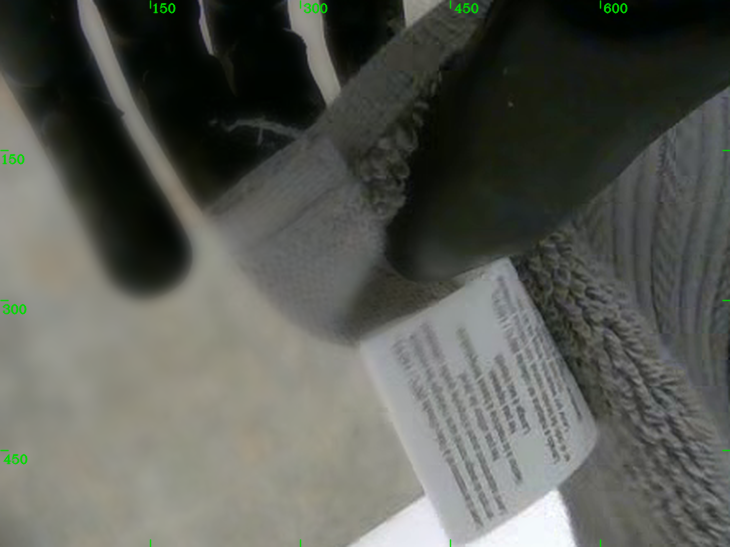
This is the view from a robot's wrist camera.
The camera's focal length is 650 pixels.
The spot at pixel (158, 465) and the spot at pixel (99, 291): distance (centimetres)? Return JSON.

{"result_cm": 18.9}

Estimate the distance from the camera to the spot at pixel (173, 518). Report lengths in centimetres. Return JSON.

{"result_cm": 64.9}

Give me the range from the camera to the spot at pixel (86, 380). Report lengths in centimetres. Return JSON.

{"result_cm": 63.8}

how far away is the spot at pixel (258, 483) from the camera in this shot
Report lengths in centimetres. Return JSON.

{"result_cm": 67.1}

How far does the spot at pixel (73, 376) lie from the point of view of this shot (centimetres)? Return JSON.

{"result_cm": 63.6}

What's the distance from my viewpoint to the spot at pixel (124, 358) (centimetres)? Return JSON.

{"result_cm": 64.8}

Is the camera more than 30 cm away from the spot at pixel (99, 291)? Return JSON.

{"result": true}

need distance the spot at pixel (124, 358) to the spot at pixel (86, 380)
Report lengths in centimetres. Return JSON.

{"result_cm": 4.3}

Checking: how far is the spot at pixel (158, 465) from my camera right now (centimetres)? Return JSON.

{"result_cm": 64.9}

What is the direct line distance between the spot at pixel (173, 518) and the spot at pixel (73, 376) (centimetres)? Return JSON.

{"result_cm": 17.8}

